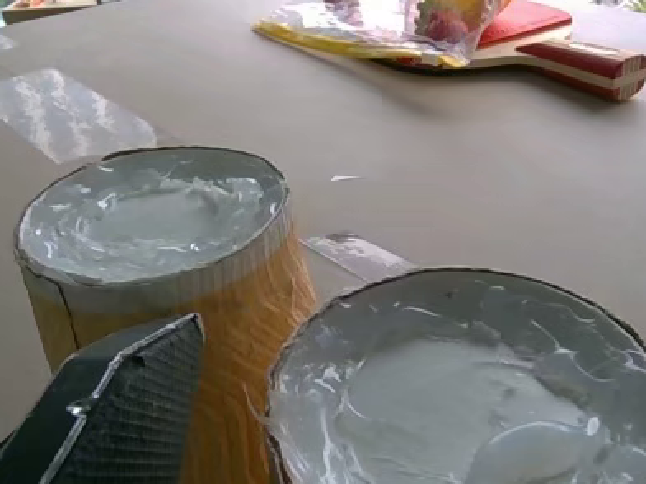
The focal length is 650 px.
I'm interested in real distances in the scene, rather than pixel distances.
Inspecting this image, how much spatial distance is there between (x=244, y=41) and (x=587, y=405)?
48.1cm

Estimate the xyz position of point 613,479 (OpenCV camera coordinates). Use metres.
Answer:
(0.034, 0.028, 0.073)

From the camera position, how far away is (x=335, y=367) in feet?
0.30

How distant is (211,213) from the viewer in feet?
0.44

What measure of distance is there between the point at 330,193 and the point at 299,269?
0.537ft

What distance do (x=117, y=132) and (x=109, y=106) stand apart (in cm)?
4.9

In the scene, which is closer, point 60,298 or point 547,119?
point 60,298

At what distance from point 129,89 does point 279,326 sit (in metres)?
0.37

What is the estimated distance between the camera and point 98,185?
0.471 ft

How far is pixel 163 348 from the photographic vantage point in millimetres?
90

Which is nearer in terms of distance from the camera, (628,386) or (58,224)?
(628,386)

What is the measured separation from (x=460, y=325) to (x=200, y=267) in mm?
48

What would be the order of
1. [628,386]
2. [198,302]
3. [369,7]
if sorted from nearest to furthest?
[628,386]
[198,302]
[369,7]

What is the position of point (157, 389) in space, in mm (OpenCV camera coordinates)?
(-21, 19, 86)

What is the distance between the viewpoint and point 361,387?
89 mm

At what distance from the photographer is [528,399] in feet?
0.28

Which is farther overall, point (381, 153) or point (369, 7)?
point (369, 7)

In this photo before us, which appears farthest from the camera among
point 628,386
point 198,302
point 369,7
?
point 369,7

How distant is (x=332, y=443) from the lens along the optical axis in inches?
3.23

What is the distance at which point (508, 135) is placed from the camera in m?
0.34

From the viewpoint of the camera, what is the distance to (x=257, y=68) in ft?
1.53

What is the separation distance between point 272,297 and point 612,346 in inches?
2.58

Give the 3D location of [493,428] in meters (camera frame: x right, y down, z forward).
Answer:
(0.022, 0.024, 0.081)
